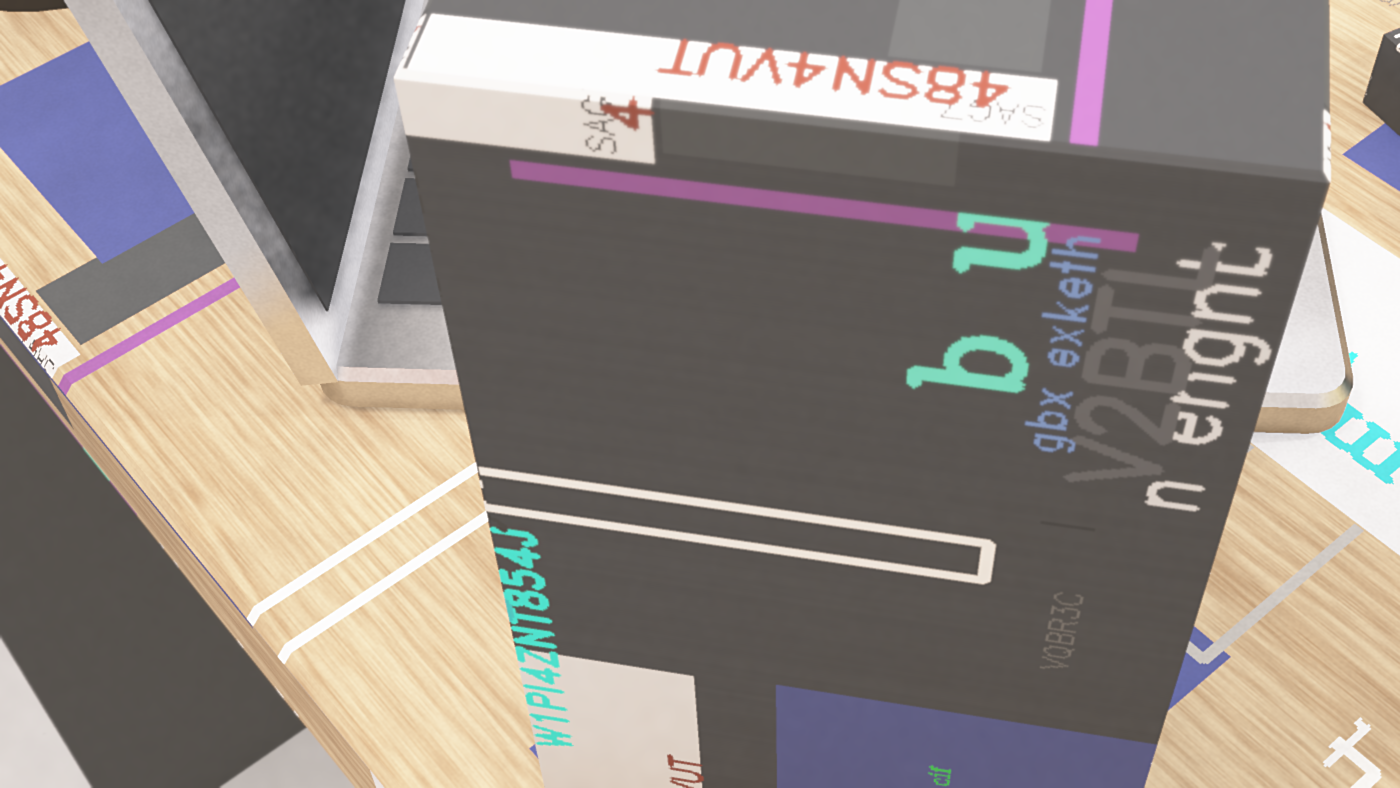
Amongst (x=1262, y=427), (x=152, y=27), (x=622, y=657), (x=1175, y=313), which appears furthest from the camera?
(x=1262, y=427)

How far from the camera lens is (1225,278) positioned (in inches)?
7.97

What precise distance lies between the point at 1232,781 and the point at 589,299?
165 millimetres

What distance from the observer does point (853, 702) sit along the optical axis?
0.287m

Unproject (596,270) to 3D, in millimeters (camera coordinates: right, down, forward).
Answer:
(-12, -14, 222)

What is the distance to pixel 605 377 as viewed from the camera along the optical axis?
0.778 feet

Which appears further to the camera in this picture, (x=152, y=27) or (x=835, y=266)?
(x=152, y=27)

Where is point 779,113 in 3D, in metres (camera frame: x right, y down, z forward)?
(0.008, -0.029, 0.198)

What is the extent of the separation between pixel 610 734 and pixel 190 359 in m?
0.140

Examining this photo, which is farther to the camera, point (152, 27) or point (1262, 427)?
point (1262, 427)

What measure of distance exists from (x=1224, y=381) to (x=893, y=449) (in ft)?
0.138

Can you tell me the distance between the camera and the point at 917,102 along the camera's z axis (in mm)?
198

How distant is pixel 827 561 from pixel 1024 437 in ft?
0.132

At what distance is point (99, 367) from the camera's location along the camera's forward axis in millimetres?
396

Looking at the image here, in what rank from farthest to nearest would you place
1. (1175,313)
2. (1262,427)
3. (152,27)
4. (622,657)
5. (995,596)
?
(1262,427) → (152,27) → (622,657) → (995,596) → (1175,313)

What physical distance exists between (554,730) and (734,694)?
0.037 metres

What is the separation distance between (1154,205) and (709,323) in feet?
0.180

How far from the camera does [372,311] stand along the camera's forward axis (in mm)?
387

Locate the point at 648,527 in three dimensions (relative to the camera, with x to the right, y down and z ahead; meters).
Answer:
(-0.007, 0.018, 0.261)

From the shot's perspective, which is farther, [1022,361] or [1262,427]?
[1262,427]

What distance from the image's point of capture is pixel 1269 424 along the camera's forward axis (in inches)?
14.55

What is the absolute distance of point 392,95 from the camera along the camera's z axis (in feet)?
1.384

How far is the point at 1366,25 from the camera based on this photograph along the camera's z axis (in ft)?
1.470
